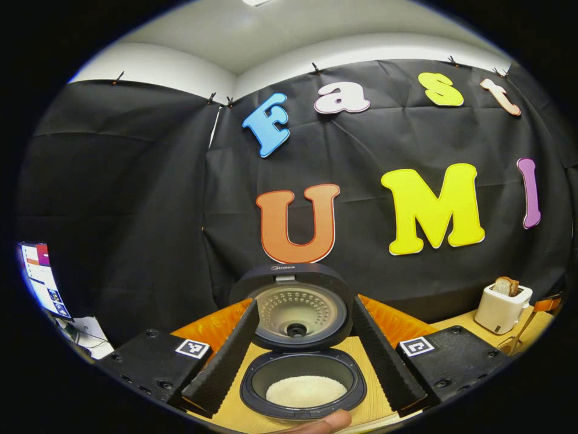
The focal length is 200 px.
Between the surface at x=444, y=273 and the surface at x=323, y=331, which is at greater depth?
surface at x=444, y=273
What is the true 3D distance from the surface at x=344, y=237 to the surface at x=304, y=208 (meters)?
0.17
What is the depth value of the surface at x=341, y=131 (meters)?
0.62
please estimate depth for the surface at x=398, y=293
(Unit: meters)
0.49
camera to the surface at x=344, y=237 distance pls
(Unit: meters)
0.58
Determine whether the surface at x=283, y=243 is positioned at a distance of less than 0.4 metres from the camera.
No
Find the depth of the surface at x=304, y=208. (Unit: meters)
0.65
